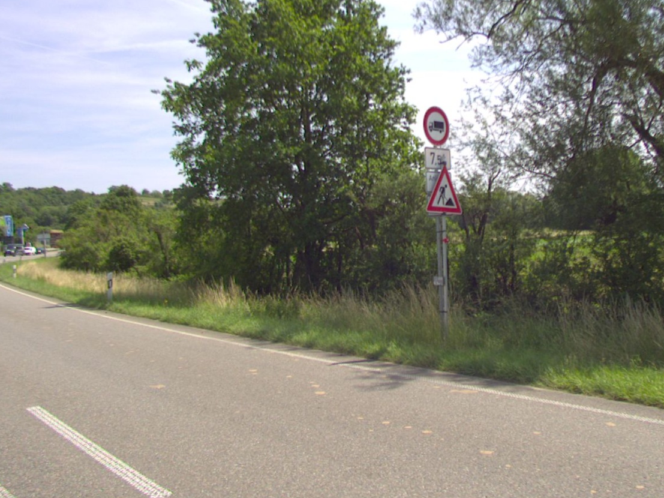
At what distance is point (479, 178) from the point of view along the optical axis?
16.5 m

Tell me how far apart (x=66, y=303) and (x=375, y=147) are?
461 inches

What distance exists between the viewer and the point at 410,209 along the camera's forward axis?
733 inches

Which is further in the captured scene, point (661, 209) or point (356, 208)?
point (356, 208)

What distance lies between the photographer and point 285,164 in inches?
757

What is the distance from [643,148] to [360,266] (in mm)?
10054

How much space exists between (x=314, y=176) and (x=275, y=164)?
2.20 m

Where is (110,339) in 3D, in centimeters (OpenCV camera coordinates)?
(-400, 161, 1137)

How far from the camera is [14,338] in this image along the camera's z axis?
11960mm

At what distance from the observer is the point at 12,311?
18.3m

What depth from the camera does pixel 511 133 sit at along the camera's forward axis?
17.0 meters

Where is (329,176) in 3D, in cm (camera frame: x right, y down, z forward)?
(-6, -249, 2134)

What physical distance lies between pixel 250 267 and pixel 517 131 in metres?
14.1

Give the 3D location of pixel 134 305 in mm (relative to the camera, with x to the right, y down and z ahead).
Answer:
(-5998, 1665, 19049)

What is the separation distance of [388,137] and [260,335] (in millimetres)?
16083

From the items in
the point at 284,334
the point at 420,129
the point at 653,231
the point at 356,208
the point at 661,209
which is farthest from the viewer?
the point at 356,208

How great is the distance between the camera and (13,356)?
380 inches

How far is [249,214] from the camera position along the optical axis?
81.3ft

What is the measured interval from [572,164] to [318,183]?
9203 millimetres

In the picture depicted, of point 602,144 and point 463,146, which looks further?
point 463,146

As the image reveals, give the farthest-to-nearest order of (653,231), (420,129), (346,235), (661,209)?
1. (346,235)
2. (653,231)
3. (661,209)
4. (420,129)

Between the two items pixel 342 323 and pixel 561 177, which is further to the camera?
pixel 561 177

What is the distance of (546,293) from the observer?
1571 centimetres
